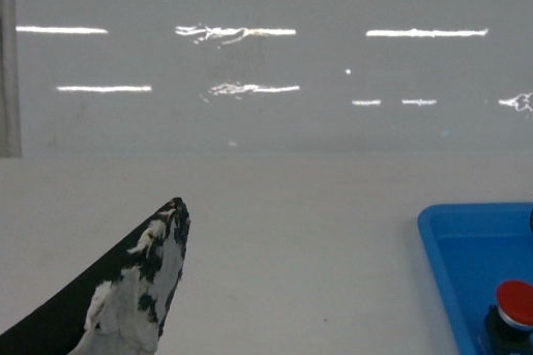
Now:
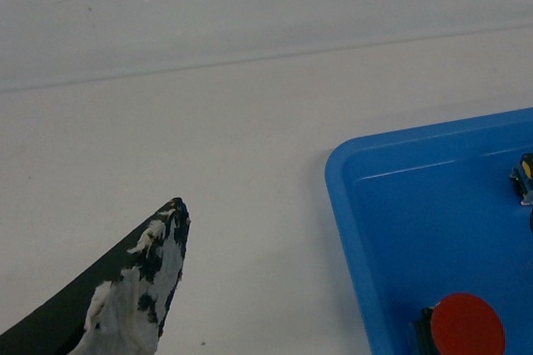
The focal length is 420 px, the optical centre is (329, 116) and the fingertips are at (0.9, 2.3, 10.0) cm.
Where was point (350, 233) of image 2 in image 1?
[436, 257]
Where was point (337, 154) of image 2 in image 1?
[427, 211]
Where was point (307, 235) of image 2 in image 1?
[402, 266]
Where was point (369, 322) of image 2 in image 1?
[452, 320]
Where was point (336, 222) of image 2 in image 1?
[426, 252]
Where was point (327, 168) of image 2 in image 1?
[419, 219]
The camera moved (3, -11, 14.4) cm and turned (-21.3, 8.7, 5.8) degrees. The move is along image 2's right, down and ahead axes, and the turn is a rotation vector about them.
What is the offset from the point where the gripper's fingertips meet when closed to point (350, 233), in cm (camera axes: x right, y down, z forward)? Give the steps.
In image 1: (436, 257)
Lens distortion: small
Without the rotation = (436, 257) rotated by (21.3, -8.7, -5.8) degrees = (371, 87)
Shift in y = 87 - 233 = -146 px
Pixels from centre = 87 - 116 = -29 px
Depth = (focal length * move down - pixels from centre * move ahead) / shift = (420 * (-11) - (-29) * 14.4) / (-146) = (-4620 - (-417.6)) / (-146) = -4202.4 / (-146) = 28.8 cm
Right of the camera = (x - centre x) * depth / focal length = (350 - 329) * 28.8 / 420 = 1.4 cm
Down from the camera = (y - centre y) * depth / focal length = (233 - 116) * 28.8 / 420 = 8.0 cm
Offset = (right, down, depth) - fingertips = (1.4, 8.0, 28.8) - (0.9, 2.3, 10.0) = (0.5, 5.7, 18.8) cm
Between the fingers? no
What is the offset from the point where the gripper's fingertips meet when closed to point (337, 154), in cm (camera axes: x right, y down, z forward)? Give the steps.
In image 1: (427, 211)
Lens distortion: small
Without the rotation = (427, 211) rotated by (21.3, -8.7, -5.8) degrees = (361, 46)
Shift in y = 46 - 154 = -108 px
Pixels from centre = 46 - 116 = -70 px
Depth = (focal length * move down - pixels from centre * move ahead) / shift = (420 * (-11) - (-70) * 14.4) / (-108) = (-4620 - (-1008)) / (-108) = -3612 / (-108) = 33.4 cm
Right of the camera = (x - centre x) * depth / focal length = (337 - 329) * 33.4 / 420 = 0.6 cm
Down from the camera = (y - centre y) * depth / focal length = (154 - 116) * 33.4 / 420 = 3.0 cm
Offset = (right, down, depth) - fingertips = (0.6, 3.0, 33.4) - (0.9, 2.3, 10.0) = (-0.3, 0.7, 23.4) cm
Between the fingers? no
